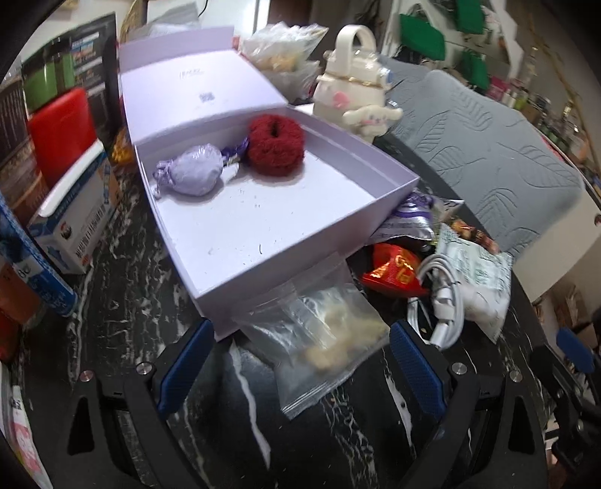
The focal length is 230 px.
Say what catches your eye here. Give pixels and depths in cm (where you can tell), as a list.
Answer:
- open lilac box [262, 241]: 19.3 cm
- clear zip bag [319, 338]
- red container [62, 131]
- fuzzy dark red scrunchie [275, 144]: 22.4 cm
- coiled white cable [442, 296]

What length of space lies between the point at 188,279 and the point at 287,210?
0.438 feet

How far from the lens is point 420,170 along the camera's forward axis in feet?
1.10

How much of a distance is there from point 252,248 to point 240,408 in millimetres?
122

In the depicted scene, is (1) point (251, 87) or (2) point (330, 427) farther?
(1) point (251, 87)

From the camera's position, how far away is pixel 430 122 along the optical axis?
404mm

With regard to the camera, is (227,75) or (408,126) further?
(408,126)

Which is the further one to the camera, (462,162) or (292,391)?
(462,162)

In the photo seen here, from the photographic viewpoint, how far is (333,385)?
132 millimetres

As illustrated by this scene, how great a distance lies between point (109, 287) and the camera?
14.7 centimetres

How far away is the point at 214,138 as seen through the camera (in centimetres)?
25.5

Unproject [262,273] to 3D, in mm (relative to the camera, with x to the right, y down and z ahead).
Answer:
(-20, 10, 124)

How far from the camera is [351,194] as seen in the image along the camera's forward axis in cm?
25.0

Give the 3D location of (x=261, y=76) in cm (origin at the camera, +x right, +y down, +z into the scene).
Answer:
(-6.2, -28.9, 28.8)

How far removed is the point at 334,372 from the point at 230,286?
8.9cm

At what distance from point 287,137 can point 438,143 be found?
37.8 cm

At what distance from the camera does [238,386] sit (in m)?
0.12

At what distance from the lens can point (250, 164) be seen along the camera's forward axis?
9.98 inches
